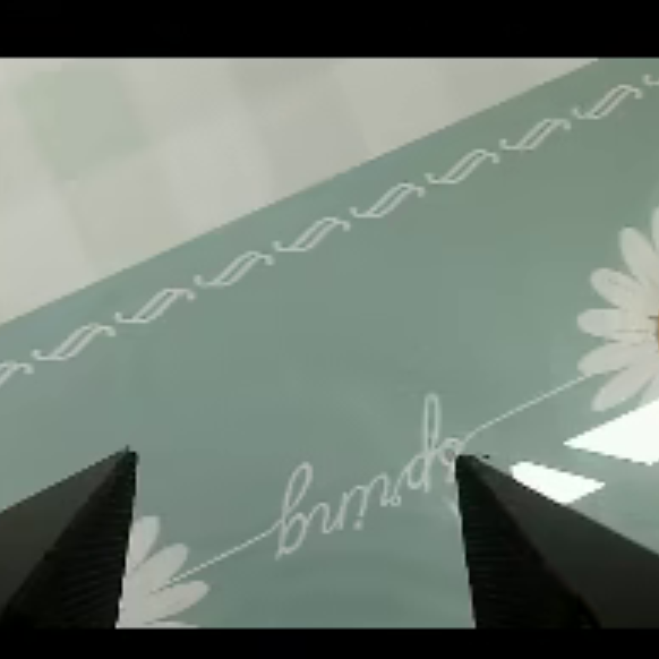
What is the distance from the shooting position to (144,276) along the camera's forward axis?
1.066 feet

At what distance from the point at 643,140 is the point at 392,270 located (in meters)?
0.129

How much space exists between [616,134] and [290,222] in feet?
0.497

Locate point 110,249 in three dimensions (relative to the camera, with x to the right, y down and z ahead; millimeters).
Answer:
(-86, -31, 320)

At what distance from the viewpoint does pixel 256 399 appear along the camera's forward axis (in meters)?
0.346

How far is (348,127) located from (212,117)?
5.5 centimetres

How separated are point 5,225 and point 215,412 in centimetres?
11.1

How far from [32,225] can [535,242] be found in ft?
0.696

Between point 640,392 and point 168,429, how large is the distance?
225mm

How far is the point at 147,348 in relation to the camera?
1.083 feet

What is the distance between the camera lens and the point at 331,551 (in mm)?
367

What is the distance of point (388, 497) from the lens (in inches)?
14.58

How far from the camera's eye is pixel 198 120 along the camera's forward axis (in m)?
0.319

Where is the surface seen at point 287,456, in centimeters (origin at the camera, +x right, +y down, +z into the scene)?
(-1.8, 5.6, 35.4)

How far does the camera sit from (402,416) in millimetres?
365

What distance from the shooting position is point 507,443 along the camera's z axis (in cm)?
38.3

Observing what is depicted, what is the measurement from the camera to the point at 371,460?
365 mm

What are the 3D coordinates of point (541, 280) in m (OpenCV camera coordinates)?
(0.095, -0.022, 0.371)
